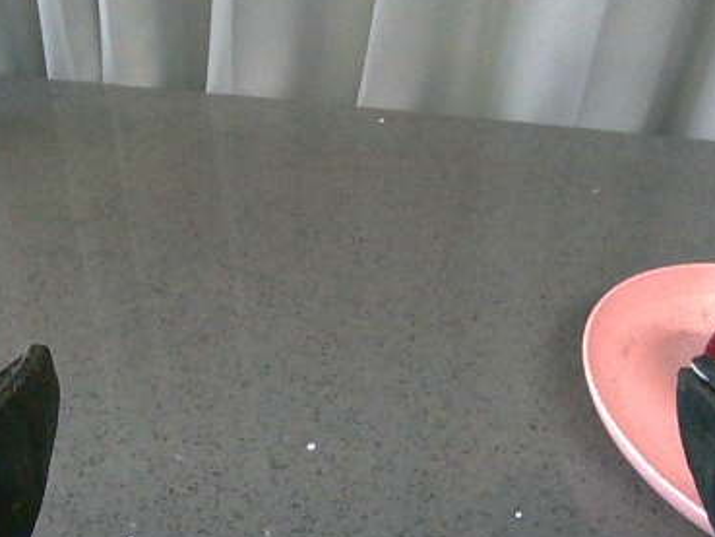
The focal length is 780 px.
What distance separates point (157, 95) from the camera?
767 mm

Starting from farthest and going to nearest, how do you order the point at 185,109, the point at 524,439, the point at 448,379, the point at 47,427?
the point at 185,109 → the point at 448,379 → the point at 524,439 → the point at 47,427

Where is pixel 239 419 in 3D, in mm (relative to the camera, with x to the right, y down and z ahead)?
(-63, 80, 412)

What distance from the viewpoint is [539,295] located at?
51.5 centimetres

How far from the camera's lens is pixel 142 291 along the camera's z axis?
496 mm

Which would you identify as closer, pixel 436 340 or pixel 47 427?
pixel 47 427

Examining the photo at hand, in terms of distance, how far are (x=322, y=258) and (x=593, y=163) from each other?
0.277 metres

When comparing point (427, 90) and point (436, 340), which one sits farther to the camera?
point (427, 90)

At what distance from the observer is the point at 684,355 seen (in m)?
0.470

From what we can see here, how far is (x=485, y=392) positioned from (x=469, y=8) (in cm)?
38.8

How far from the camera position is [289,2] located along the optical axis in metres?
0.687

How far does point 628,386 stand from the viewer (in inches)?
17.45

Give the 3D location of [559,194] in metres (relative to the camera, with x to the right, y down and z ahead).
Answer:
(0.158, -0.059, 0.626)

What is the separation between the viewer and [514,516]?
375 millimetres

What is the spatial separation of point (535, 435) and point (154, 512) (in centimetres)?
19.7

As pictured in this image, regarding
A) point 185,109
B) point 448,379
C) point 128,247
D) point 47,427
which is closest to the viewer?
point 47,427

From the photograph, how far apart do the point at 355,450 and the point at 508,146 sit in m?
0.387

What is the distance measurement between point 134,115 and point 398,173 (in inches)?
10.56

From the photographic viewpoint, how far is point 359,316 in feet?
1.600

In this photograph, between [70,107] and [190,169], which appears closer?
[190,169]

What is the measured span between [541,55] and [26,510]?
0.670 meters

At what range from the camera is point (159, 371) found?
0.438 m

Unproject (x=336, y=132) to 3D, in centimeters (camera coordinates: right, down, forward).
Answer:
(-2.0, -12.6, 71.0)
